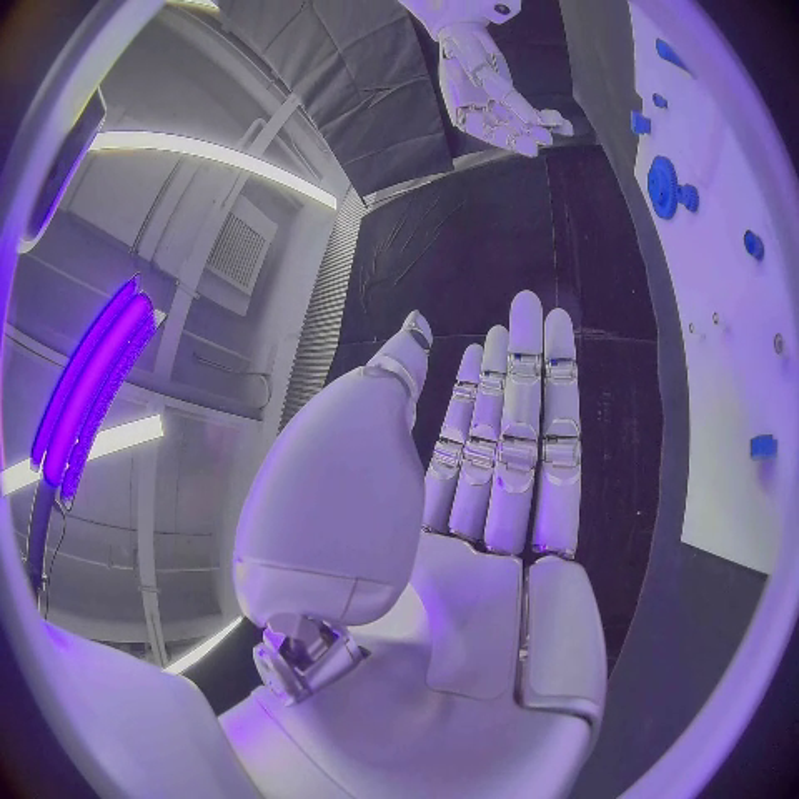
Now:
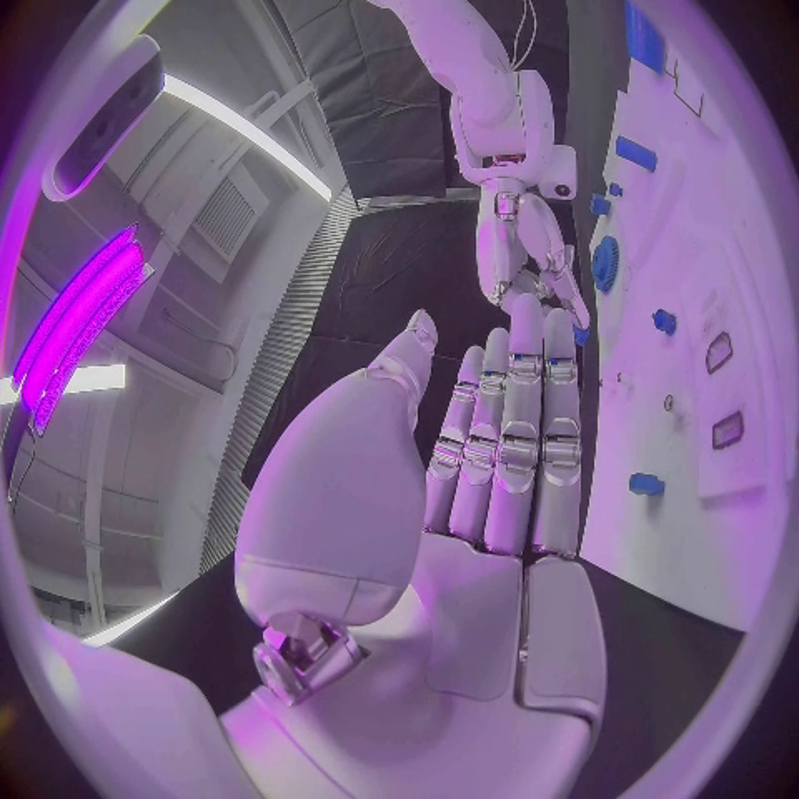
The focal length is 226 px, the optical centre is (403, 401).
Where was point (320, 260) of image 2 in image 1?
[337, 268]
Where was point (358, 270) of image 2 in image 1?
[377, 267]
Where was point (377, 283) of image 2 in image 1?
[398, 275]
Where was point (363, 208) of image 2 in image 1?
[371, 204]
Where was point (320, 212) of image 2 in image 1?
[329, 221]
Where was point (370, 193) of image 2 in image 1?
[375, 187]
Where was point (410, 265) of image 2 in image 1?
[429, 247]
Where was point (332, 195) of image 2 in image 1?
[337, 201]
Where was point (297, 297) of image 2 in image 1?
[320, 310]
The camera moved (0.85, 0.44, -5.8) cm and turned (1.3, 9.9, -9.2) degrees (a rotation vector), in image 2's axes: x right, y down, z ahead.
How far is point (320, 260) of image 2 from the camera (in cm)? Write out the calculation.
Same point in image 1: (337, 268)
Lens distortion: too large to triangulate
Depth ≈ 135.2 cm
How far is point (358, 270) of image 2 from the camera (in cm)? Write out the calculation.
Same point in image 1: (377, 267)
Lens distortion: too large to triangulate
Depth ≈ 111.5 cm
